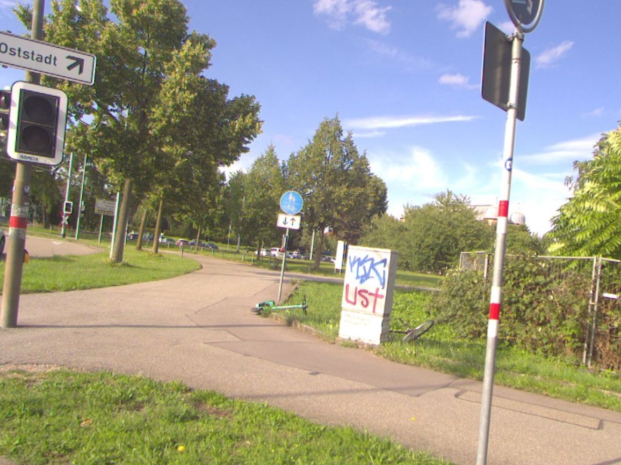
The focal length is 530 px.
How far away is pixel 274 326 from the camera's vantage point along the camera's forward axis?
9.55 m

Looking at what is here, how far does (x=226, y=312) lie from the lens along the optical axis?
10916 millimetres

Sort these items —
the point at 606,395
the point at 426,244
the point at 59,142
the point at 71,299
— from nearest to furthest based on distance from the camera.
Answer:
the point at 606,395 → the point at 59,142 → the point at 71,299 → the point at 426,244

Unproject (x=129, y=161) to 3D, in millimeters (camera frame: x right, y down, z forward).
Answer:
(-5808, -2199, 18242)

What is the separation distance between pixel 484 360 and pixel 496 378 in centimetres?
56

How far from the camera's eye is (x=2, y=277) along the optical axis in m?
12.0

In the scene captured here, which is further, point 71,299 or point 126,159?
point 126,159

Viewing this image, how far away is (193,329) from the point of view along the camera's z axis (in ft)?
28.7

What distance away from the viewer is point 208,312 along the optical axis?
1077cm

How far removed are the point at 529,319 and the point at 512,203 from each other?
24.5 feet

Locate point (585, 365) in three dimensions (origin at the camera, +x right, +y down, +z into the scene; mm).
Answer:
(4518, 2097, 8148)

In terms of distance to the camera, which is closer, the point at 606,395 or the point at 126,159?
the point at 606,395

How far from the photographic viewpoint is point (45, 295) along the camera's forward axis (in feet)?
36.0

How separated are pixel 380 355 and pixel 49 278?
9119 millimetres

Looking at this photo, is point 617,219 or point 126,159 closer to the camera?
point 617,219

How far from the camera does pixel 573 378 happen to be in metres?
6.53

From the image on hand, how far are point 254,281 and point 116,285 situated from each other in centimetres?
623

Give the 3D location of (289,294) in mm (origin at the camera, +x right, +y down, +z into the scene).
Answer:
(-548, 1638, 14691)

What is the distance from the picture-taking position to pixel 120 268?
18.5 metres

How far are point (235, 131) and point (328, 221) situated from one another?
531 inches

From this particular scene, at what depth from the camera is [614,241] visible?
878cm

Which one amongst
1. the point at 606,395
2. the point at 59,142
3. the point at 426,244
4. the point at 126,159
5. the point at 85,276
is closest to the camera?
the point at 606,395

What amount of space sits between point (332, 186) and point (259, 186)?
1252 cm
